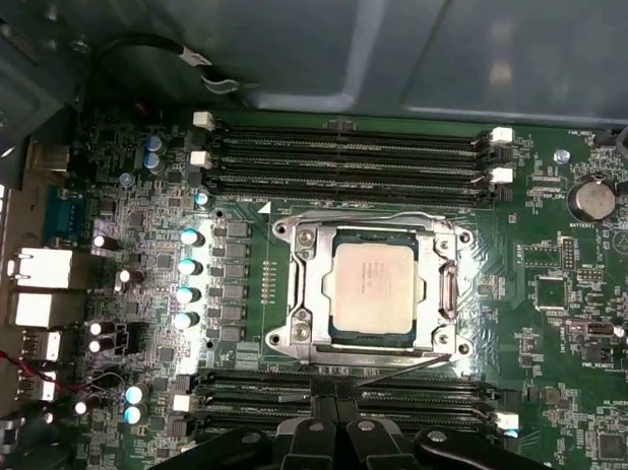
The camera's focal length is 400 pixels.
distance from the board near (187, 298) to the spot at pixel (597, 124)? Around 229 mm.
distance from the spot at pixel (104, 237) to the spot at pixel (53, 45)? Around 84 mm.
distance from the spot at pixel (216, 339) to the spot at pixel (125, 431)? Around 63 mm.
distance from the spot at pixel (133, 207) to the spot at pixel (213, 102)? Around 69 mm.
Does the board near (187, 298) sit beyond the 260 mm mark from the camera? No.
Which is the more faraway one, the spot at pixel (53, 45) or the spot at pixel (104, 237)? The spot at pixel (104, 237).
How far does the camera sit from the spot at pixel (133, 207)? Around 206 mm.
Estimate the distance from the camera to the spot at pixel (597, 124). Around 212 mm.
